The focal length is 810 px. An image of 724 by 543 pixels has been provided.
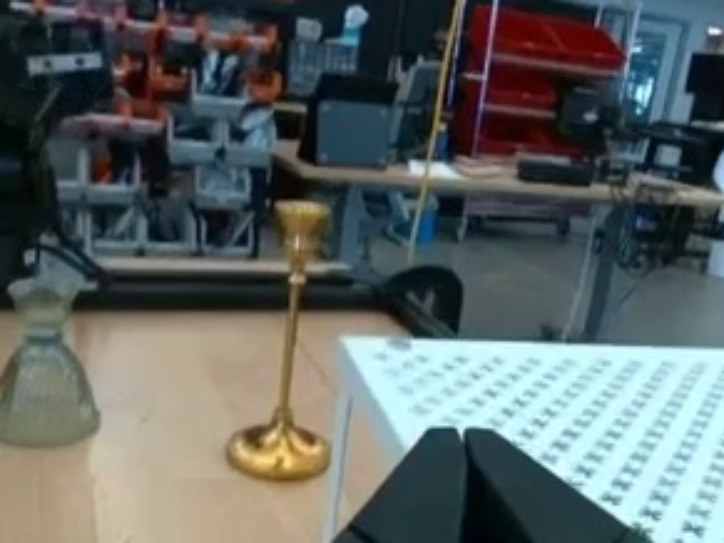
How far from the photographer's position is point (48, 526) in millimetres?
408

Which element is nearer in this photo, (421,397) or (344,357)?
(421,397)

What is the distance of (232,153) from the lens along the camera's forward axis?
2.333 m

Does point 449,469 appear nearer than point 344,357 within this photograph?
Yes

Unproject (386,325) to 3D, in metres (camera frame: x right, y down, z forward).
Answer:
(0.025, 0.053, 0.790)

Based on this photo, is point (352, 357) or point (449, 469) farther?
point (352, 357)

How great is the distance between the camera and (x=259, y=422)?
0.554m

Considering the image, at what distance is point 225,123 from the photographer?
2325 mm

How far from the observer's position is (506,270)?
4584 millimetres

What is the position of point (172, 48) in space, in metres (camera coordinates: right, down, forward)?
(-0.526, -0.617, 2.298)

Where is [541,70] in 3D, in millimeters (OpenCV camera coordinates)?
(1082, -1201, 4927)

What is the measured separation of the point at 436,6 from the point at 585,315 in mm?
2265

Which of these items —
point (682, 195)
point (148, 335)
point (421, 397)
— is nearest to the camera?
point (421, 397)

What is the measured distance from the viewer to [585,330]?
11.019ft

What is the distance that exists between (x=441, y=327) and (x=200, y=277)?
0.250m

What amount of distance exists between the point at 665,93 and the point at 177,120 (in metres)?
3.849

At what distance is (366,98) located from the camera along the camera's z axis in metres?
2.435

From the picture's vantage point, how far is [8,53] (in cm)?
50.8

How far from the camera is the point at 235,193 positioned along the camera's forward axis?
237.3 centimetres

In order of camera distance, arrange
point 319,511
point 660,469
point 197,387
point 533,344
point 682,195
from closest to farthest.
1. point 660,469
2. point 533,344
3. point 319,511
4. point 197,387
5. point 682,195

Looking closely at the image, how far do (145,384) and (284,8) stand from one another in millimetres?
1970

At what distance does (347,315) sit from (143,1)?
1.761 metres

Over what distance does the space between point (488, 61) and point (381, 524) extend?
4978 mm
